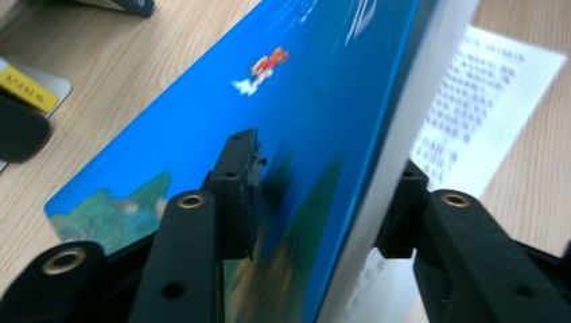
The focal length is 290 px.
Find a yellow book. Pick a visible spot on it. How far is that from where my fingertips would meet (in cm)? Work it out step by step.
Where the fingertips would meet: pixel (311, 166), depth ≈ 11.2 cm
Yellow book: pixel (16, 84), depth ≈ 19.3 cm
Ahead = object depth − fingertip depth = 19.3 − 11.2 = 8.1 cm
Right of the fingertips ≈ -18.9 cm
Down from the fingertips ≈ -5.4 cm
Distance = √(ahead² + right² + down²) = √(8.1² + (-18.9)² + (-5.4)²) = 21.3 cm
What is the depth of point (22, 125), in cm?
19.2
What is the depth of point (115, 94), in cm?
21.9
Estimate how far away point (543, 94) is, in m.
0.17
